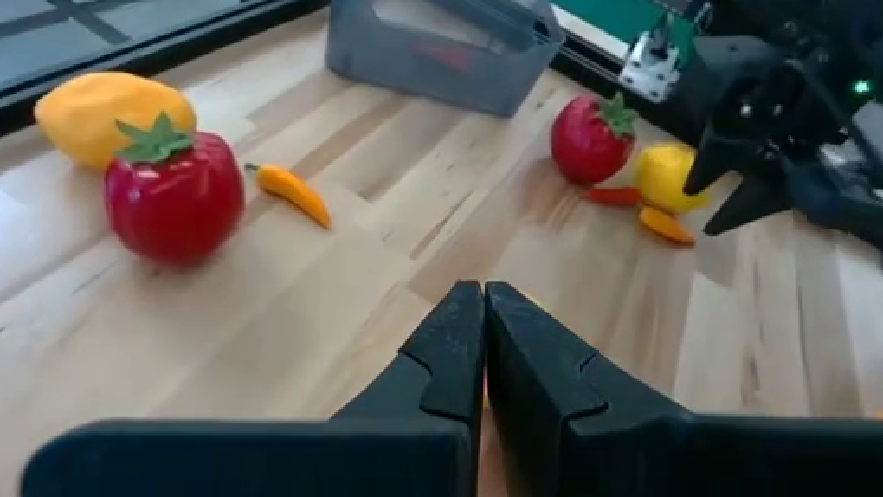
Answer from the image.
Operator: When swapping the red round fruit at pixel x=592, y=139 and the yellow fruit at pixel x=104, y=97, which object travels toward the right of the frame: the red round fruit at pixel x=592, y=139 or the yellow fruit at pixel x=104, y=97?
Robot: the yellow fruit
Operator: Were this image turned on its side clockwise, would the red round fruit at pixel x=592, y=139 be shown above or below the yellow fruit at pixel x=104, y=97?
Robot: below
